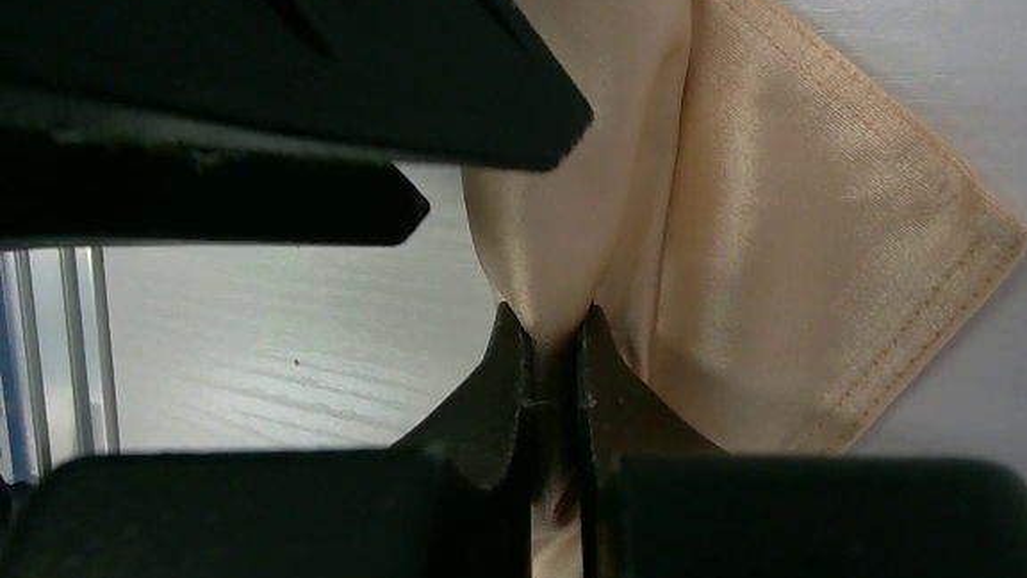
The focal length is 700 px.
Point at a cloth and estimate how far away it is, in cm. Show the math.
Position in the image: (781, 243)
Endpoints: (479, 255), (781, 8)
Apparent span = √((781 - 479)² + (255 - 8)²) = 390 px
Real span ≈ 7.3 cm
Distance from the camera = focal length × real span / apparent span = 700 × 7.3 / 390 = 13.1 cm
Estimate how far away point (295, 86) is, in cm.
7.1
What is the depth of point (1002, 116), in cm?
11.7
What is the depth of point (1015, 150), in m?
0.117
